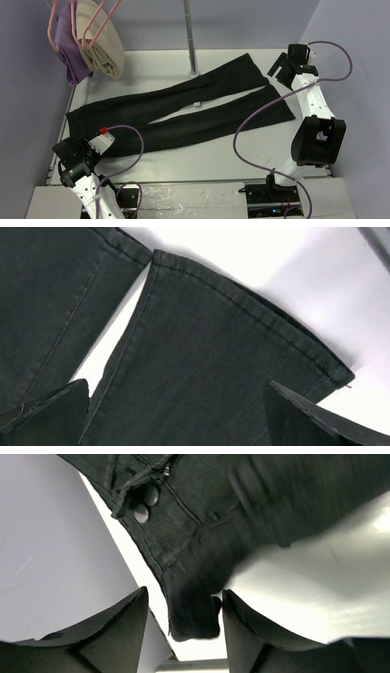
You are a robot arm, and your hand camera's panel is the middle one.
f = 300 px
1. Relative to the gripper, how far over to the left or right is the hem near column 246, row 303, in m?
0.062 m right, approximately.
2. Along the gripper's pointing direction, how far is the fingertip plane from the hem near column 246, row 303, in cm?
Roughly 13.5 cm.
